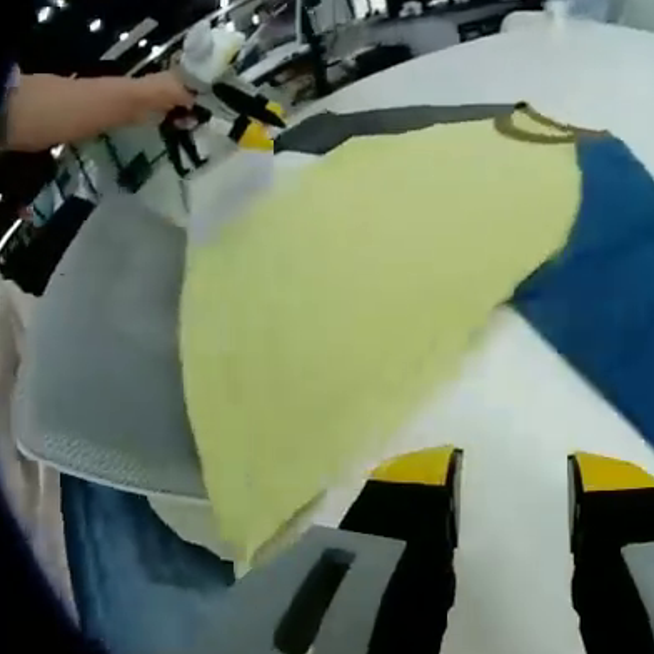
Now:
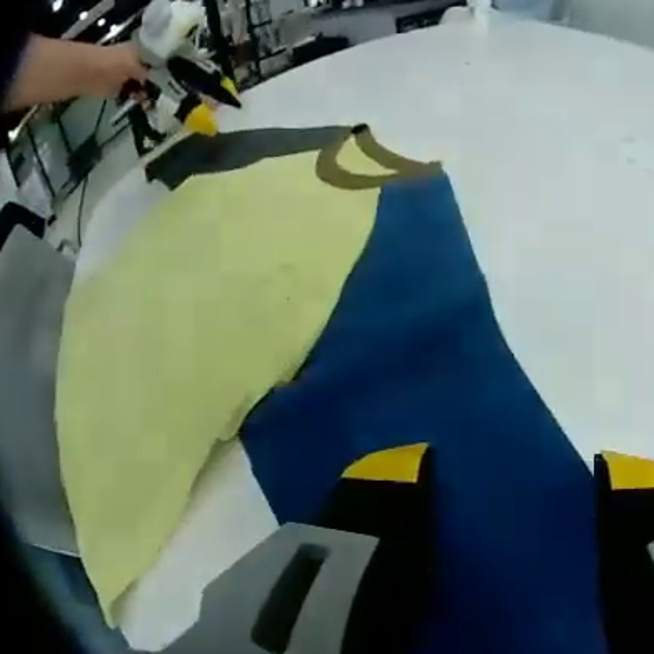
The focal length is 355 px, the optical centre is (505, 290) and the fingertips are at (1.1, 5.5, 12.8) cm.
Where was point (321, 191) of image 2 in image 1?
[515, 145]
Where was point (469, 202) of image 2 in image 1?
[640, 156]
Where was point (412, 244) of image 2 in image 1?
[618, 182]
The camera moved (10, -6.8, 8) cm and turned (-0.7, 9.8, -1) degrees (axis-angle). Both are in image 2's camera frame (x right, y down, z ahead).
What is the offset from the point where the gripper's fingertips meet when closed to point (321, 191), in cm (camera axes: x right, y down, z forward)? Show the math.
Same point in image 1: (515, 145)
Lens distortion: too large to triangulate
Estimated depth ≈ 23.8 cm
Right of the camera ≈ -14.2 cm
Down from the camera ≈ -7.6 cm
From the fingertips = (right, down, depth) - fingertips = (-14.2, -7.6, 23.8) - (1.1, 5.5, 12.8) = (-15.3, -13.1, 11.0) cm
Between the fingers? no
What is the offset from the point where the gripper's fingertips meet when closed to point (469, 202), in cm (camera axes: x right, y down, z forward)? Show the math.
Same point in image 1: (640, 156)
Lens distortion: too large to triangulate
Estimated depth ≈ 23.6 cm
Right of the camera ≈ -2.5 cm
Down from the camera ≈ -6.0 cm
From the fingertips = (right, down, depth) - fingertips = (-2.5, -6.0, 23.6) - (1.1, 5.5, 12.8) = (-3.6, -11.5, 10.8) cm
Between the fingers? no
